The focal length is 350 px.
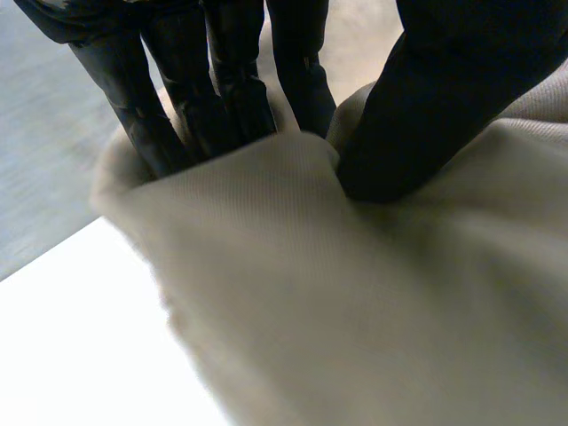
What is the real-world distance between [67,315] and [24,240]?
0.701 feet

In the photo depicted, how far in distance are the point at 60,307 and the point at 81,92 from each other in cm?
34.6

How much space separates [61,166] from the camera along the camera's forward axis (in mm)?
564

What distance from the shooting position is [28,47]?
0.515m

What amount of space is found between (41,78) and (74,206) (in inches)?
8.00

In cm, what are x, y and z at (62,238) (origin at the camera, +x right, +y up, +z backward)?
(-37.2, -3.7, -57.9)

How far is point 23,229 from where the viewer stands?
54.6 centimetres

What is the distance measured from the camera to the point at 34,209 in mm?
551

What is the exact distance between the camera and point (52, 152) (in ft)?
1.817

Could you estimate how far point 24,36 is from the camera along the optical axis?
0.510 meters

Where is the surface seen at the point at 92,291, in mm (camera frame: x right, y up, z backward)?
(-250, -99, -450)

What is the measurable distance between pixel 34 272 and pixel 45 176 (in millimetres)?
153

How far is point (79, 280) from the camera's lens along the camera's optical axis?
47.2 cm

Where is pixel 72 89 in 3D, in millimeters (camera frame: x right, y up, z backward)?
(-342, 204, -556)

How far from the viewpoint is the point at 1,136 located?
513 mm

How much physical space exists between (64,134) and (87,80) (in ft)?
0.317

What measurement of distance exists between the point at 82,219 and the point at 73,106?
0.611ft

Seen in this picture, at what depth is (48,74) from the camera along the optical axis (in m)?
0.534
